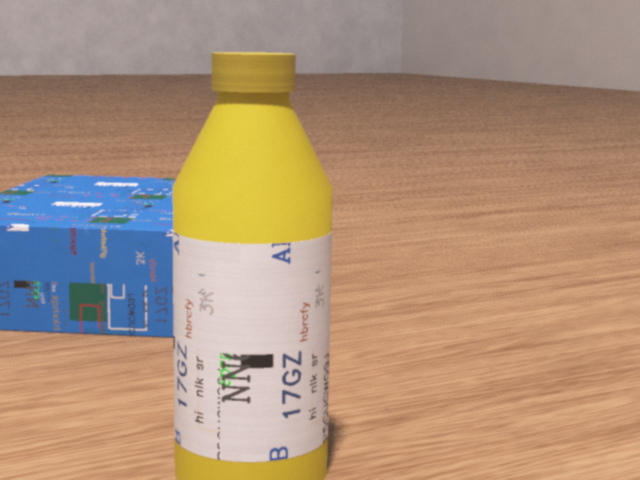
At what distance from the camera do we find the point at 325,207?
0.392 metres

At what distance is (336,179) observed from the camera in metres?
1.238

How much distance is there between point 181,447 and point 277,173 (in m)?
0.109

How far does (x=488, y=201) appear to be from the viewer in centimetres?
109.8

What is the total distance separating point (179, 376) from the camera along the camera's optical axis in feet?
1.318

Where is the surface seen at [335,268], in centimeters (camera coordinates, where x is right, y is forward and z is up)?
(1.1, 78.0, -2.0)

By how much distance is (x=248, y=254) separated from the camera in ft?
1.239

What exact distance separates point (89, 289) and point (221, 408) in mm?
229

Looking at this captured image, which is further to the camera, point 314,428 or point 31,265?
point 31,265

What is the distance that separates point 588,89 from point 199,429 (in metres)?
3.060

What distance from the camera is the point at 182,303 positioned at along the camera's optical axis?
394 millimetres

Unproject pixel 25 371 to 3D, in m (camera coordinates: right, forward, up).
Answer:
(-0.143, 0.537, -0.064)

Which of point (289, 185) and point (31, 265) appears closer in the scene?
point (289, 185)

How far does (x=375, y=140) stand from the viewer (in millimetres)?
1678

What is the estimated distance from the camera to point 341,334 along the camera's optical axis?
2.009ft

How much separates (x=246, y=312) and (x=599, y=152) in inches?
49.85

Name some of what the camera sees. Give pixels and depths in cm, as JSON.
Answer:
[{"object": "bottle", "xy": [252, 284], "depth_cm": 38.0}]
